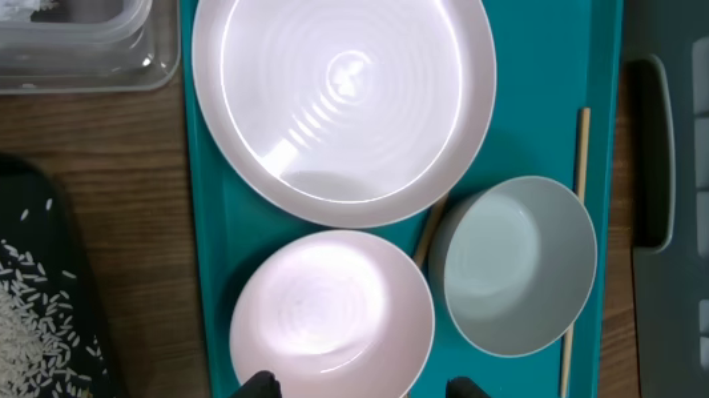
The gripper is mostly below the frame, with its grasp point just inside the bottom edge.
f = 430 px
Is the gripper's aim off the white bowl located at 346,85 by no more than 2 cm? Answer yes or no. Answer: no
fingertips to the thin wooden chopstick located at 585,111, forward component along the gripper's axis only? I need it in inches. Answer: ~10.6 in
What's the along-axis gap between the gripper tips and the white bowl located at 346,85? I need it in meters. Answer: ~0.215 m
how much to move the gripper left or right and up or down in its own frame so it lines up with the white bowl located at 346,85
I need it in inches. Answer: left: 0.4 in, up: 1.6 in
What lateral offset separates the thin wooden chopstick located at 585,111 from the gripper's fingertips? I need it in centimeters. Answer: right: 16.9 cm
